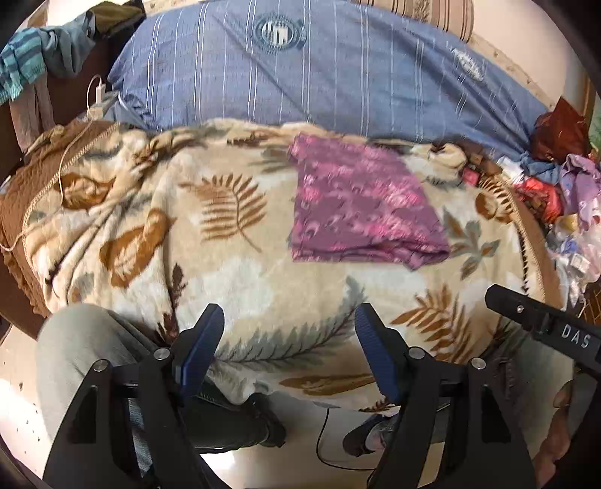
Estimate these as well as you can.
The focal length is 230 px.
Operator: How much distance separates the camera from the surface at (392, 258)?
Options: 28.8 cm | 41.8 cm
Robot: 28.8 cm
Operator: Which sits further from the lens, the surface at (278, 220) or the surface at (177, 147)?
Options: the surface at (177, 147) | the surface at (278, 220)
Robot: the surface at (177, 147)
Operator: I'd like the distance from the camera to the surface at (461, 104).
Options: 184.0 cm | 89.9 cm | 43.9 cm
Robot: 43.9 cm
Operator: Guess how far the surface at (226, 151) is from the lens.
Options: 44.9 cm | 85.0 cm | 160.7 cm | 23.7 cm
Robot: 44.9 cm
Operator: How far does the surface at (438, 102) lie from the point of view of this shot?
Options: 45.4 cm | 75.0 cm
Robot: 45.4 cm
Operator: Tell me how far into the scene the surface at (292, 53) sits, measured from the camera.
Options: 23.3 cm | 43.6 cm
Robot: 43.6 cm
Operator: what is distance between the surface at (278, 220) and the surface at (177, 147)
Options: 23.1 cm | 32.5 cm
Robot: 32.5 cm
